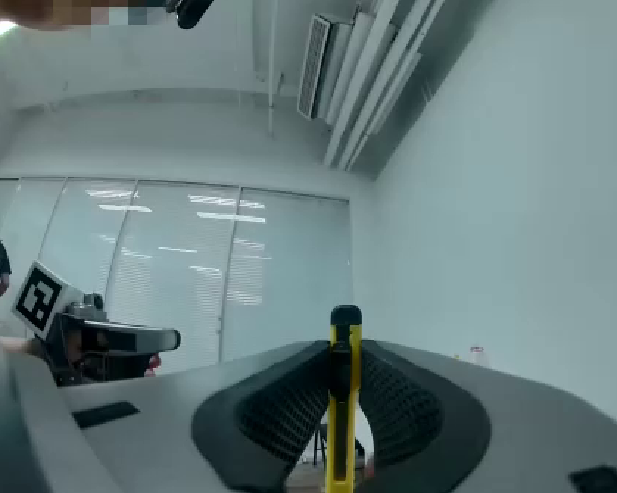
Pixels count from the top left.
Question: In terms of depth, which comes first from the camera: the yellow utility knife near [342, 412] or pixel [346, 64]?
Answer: The yellow utility knife near [342, 412], I think.

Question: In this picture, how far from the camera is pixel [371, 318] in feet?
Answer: That's 6.4 feet.

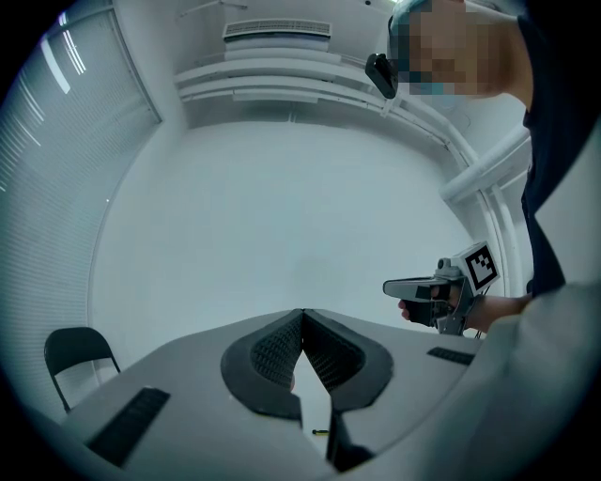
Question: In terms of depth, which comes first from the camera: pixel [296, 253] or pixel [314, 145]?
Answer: Pixel [296, 253], I think.

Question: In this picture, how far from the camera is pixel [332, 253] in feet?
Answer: That's 2.6 feet.

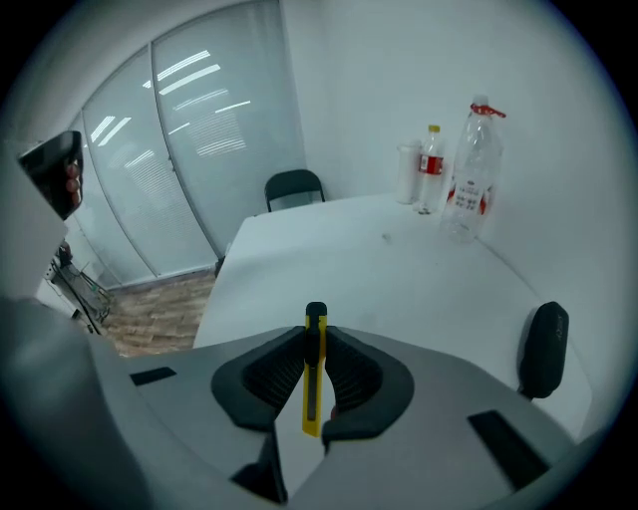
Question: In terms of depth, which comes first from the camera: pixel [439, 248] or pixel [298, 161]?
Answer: Pixel [439, 248], I think.

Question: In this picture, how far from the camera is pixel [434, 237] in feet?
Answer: That's 1.0 feet.

